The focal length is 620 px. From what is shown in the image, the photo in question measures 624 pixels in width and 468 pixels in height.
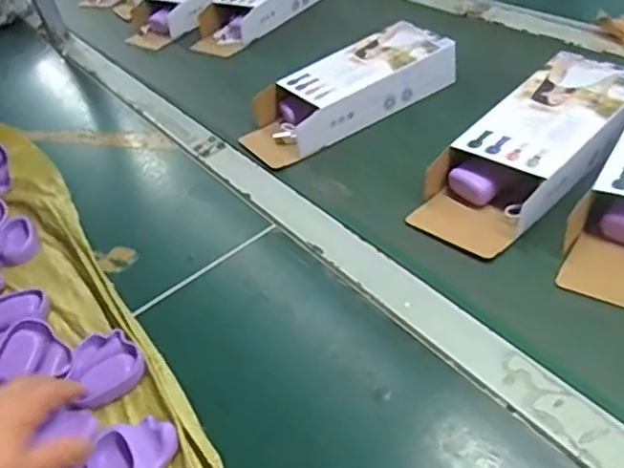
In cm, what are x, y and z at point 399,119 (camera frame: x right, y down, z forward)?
(9.7, -12.6, 69.1)

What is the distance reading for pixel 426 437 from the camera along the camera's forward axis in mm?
412

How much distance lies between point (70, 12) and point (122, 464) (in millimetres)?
1030

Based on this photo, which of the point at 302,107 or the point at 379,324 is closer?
the point at 379,324

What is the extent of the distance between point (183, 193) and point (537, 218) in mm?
359

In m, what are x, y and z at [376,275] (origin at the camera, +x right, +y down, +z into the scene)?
(0.055, 0.035, 0.525)

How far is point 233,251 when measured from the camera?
583 mm

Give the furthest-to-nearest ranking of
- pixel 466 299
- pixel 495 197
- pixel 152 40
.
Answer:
pixel 152 40 > pixel 495 197 > pixel 466 299

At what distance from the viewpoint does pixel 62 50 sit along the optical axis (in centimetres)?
103.9

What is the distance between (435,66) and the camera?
69.4cm

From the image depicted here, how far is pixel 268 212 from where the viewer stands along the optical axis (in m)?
0.61

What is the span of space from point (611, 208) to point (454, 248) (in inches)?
4.99

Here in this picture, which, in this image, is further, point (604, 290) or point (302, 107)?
point (302, 107)

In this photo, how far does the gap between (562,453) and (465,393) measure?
2.75 inches

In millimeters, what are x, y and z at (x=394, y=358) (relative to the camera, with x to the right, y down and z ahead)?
(60, 92, 459)

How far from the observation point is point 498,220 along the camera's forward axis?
536 mm

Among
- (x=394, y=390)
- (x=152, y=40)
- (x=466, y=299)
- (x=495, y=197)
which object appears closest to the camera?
(x=394, y=390)

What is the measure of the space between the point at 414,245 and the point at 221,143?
283mm

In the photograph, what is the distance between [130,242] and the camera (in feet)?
2.06

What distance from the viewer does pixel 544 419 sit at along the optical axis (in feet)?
1.32

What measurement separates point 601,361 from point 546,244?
0.12m

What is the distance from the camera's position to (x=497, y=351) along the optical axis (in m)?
0.45
